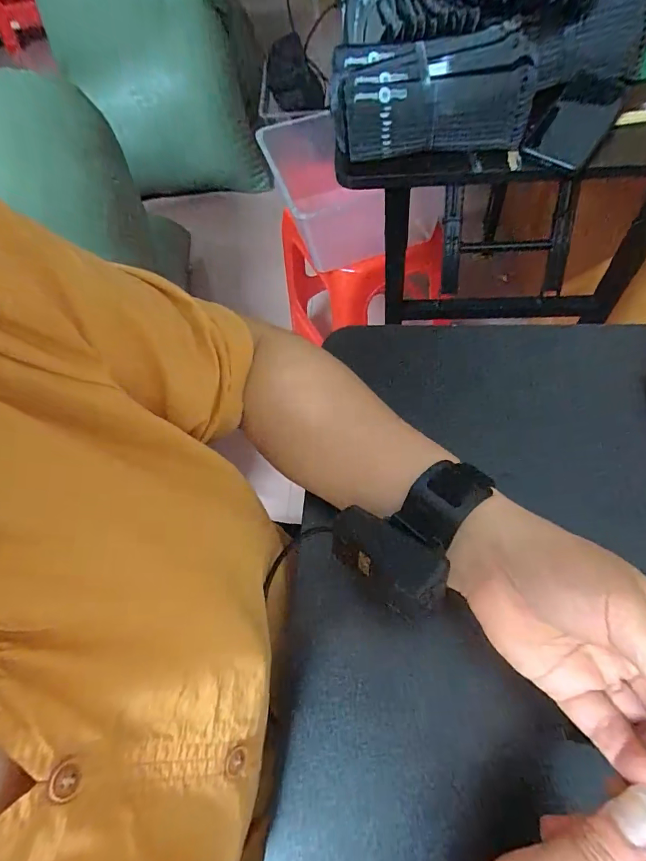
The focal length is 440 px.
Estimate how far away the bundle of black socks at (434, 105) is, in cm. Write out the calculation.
Edge pixels: (329, 105), (536, 88)
True span ~ 24.1 cm
Span in pixels = sqrt((536 - 329)**2 + (105 - 88)**2) = 208 px
Distance = focal length * true span / span in pixels = 440 * 24.1 / 208 = 51.0 cm
